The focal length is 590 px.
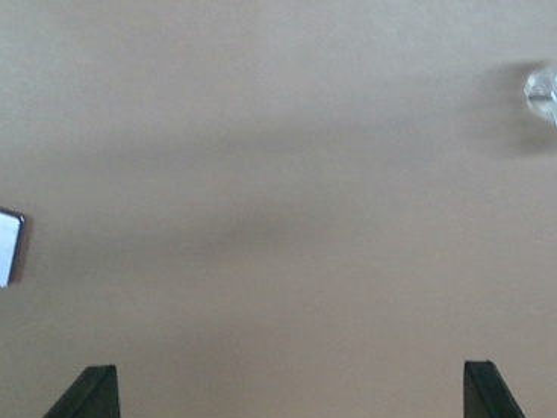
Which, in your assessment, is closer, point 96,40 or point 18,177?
point 96,40

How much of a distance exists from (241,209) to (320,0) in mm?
246

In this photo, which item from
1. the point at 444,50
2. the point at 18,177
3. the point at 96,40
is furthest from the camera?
the point at 18,177

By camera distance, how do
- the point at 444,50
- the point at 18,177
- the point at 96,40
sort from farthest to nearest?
the point at 18,177 > the point at 96,40 > the point at 444,50

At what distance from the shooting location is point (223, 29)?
24.69 inches

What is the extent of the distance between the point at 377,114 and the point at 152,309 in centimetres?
34.8

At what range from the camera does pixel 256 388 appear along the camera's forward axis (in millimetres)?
724

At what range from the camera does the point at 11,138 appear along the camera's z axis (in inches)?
27.01

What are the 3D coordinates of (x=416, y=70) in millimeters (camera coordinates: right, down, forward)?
(149, -149, 612)

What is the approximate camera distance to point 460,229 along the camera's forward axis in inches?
25.49

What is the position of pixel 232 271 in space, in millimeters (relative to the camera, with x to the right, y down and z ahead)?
(-52, 71, 692)

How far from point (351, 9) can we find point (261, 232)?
0.874ft

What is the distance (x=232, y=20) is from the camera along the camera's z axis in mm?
624

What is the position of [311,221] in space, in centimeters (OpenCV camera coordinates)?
(3.8, 1.4, 66.6)

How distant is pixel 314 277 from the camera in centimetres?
68.2

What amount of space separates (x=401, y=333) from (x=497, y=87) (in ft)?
0.99

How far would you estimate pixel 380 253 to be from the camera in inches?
26.20

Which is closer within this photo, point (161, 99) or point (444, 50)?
point (444, 50)

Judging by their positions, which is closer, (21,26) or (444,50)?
(444,50)

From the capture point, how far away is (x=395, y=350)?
0.69 meters

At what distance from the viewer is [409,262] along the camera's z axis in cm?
66.4

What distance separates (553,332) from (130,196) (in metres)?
0.51

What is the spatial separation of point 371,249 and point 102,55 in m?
0.37
